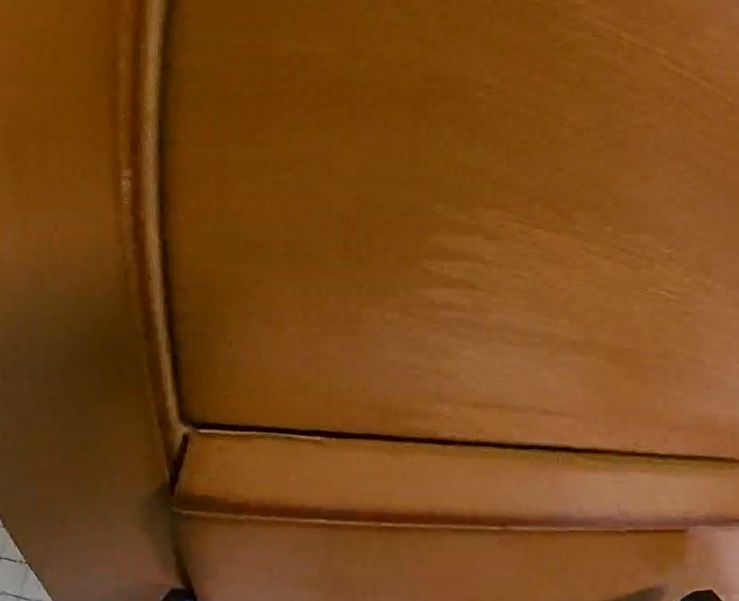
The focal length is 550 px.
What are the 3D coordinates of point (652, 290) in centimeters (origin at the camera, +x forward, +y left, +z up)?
(6.8, -3.8, 0.3)

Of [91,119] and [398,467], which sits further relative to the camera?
[398,467]

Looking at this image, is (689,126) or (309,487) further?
(309,487)

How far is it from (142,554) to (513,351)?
3.19 inches

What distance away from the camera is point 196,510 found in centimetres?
7.9

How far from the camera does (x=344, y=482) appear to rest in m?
0.082

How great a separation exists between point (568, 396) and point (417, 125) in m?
0.047

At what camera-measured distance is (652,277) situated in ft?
0.219

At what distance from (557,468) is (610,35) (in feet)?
0.223

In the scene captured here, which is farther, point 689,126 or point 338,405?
point 338,405

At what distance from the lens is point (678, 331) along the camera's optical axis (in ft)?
0.234

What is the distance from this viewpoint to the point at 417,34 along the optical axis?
52 millimetres

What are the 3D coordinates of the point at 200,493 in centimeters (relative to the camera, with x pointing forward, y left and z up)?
(7.9, 2.7, -2.9)

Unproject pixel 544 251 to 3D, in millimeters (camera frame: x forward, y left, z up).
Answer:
(66, -21, 7)

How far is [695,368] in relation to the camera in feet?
0.245

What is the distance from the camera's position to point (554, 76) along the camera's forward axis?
0.054 meters

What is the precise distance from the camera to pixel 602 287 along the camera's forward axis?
2.68 inches

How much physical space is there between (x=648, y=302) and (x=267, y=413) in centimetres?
5.8

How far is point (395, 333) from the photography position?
0.238 ft

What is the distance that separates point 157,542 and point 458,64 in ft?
0.308
